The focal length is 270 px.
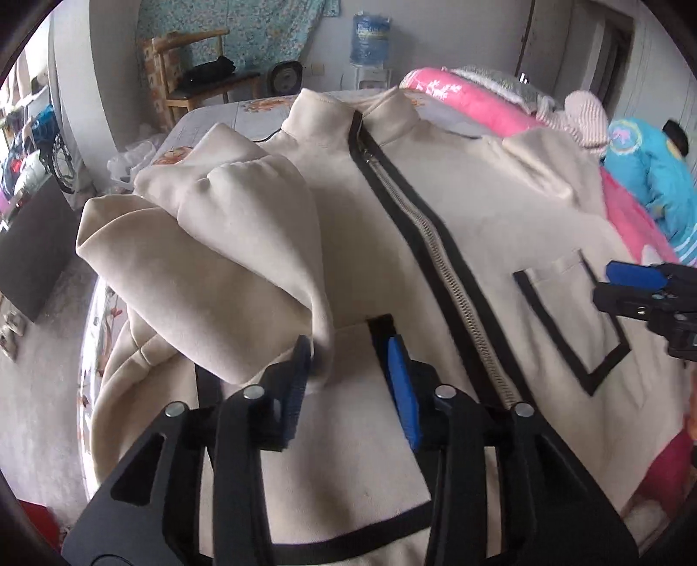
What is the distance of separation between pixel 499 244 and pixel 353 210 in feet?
0.405

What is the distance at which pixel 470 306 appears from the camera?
15.8 centimetres

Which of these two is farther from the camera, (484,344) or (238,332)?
(484,344)

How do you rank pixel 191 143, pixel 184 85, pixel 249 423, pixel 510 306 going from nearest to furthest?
pixel 249 423 → pixel 510 306 → pixel 191 143 → pixel 184 85

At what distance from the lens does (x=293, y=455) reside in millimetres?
104

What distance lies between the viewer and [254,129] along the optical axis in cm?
34.0

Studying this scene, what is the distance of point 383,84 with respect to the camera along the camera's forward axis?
1465mm

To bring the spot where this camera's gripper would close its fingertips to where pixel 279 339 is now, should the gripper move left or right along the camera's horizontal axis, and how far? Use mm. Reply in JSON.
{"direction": "left", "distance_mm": 33}

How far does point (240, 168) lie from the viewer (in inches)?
4.98

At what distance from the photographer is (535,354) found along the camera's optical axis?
140 mm

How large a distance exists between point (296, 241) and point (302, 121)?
0.215 metres

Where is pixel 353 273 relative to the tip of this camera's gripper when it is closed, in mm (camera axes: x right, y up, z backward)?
(2, 38, -39)

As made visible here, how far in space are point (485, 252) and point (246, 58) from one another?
6.203 feet

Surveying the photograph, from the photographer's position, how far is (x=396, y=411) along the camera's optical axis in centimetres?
11.9

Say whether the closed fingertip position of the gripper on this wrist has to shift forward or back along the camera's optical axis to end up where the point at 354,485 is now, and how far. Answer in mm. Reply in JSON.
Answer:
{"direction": "back", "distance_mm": 34}

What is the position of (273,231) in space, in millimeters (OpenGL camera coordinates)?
(-35, 21, -118)

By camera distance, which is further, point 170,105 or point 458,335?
point 170,105

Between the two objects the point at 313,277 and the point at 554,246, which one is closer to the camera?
the point at 313,277

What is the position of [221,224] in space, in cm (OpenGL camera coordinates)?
(-6.2, 2.6, -11.6)

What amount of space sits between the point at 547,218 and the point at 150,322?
0.347 m

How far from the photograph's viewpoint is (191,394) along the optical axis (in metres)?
0.113

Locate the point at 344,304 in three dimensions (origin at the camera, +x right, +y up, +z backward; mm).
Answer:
(-3, -15, -155)

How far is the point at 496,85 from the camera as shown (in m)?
0.530

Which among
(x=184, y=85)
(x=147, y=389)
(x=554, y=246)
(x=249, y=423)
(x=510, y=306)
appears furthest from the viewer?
(x=184, y=85)

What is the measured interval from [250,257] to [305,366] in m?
0.056

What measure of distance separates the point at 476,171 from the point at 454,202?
0.087m

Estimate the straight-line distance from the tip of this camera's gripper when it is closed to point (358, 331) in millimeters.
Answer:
16
